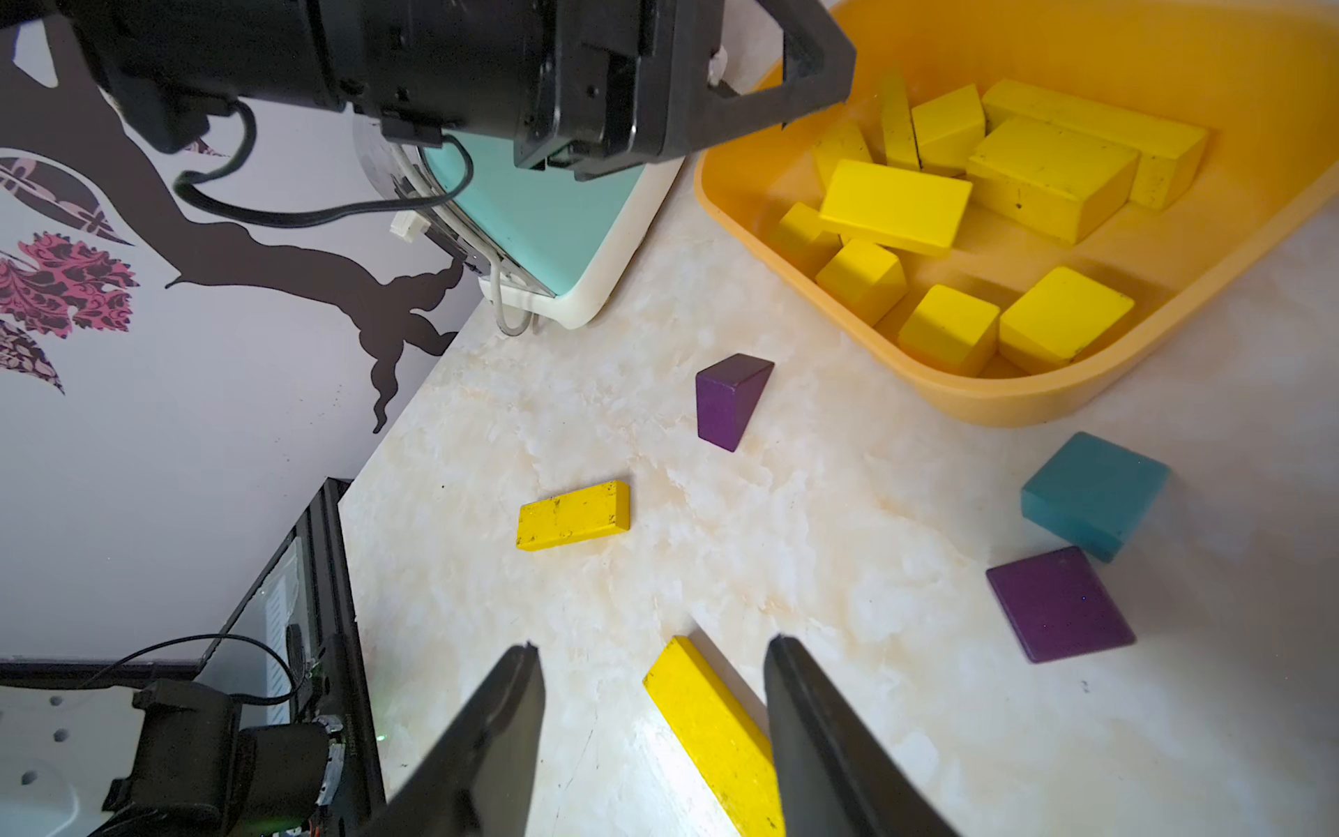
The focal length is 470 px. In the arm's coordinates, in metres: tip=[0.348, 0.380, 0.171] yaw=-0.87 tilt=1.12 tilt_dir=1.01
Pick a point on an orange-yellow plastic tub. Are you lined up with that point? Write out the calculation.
Orange-yellow plastic tub: at (1201, 239)
Spot straight below the gripper: (847, 700)
Error right in the image ≈ 0.179 m
Error up in the image ≈ 0.151 m
Image right, in the arm's axes = (cos(yaw), sin(yaw)) = (cos(-0.87), sin(-0.87)) = (0.645, -0.764)
Image up, in the arm's axes = (-sin(yaw), cos(yaw)) = (0.764, 0.645)
Move = error right × image right + error up × image up = 0.179 × (0.645, -0.764) + 0.151 × (0.764, 0.645) = (0.231, -0.039) m
New position = tip + move = (0.348, 0.380) + (0.231, -0.039) = (0.579, 0.341) m
Distance to move = √(0.231² + (-0.039)²) = 0.234 m
Lined up (within 0.02 m)? 0.234 ≥ 0.02, so no
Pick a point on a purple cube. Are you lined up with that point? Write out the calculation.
Purple cube: at (1067, 620)
Spot straight below the gripper: (847, 700)
Error right in the image ≈ 0.083 m
Error up in the image ≈ 0.020 m
Image right, in the arm's axes = (cos(yaw), sin(yaw)) = (cos(-0.87), sin(-0.87)) = (0.645, -0.764)
Image up, in the arm's axes = (-sin(yaw), cos(yaw)) = (0.764, 0.645)
Move = error right × image right + error up × image up = 0.083 × (0.645, -0.764) + 0.020 × (0.764, 0.645) = (0.069, -0.051) m
New position = tip + move = (0.348, 0.380) + (0.069, -0.051) = (0.417, 0.329) m
Distance to move = √(0.069² + (-0.051)²) = 0.086 m
Lined up (within 0.02 m)? 0.086 ≥ 0.02, so no
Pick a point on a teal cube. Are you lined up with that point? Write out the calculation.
Teal cube: at (1090, 495)
Spot straight below the gripper: (847, 700)
Error right in the image ≈ 0.103 m
Error up in the image ≈ 0.056 m
Image right, in the arm's axes = (cos(yaw), sin(yaw)) = (cos(-0.87), sin(-0.87)) = (0.645, -0.764)
Image up, in the arm's axes = (-sin(yaw), cos(yaw)) = (0.764, 0.645)
Move = error right × image right + error up × image up = 0.103 × (0.645, -0.764) + 0.056 × (0.764, 0.645) = (0.109, -0.043) m
New position = tip + move = (0.348, 0.380) + (0.109, -0.043) = (0.457, 0.337) m
Distance to move = √(0.109² + (-0.043)²) = 0.117 m
Lined up (within 0.02 m)? 0.117 ≥ 0.02, so no
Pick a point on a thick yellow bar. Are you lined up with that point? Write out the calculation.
Thick yellow bar: at (583, 515)
Spot straight below the gripper: (847, 700)
Error right in the image ≈ -0.144 m
Error up in the image ≈ 0.101 m
Image right, in the arm's axes = (cos(yaw), sin(yaw)) = (cos(-0.87), sin(-0.87)) = (0.645, -0.764)
Image up, in the arm's axes = (-sin(yaw), cos(yaw)) = (0.764, 0.645)
Move = error right × image right + error up × image up = -0.144 × (0.645, -0.764) + 0.101 × (0.764, 0.645) = (-0.016, 0.175) m
New position = tip + move = (0.348, 0.380) + (-0.016, 0.175) = (0.332, 0.555) m
Distance to move = √((-0.016)² + 0.175²) = 0.176 m
Lined up (within 0.02 m)? 0.176 ≥ 0.02, so no
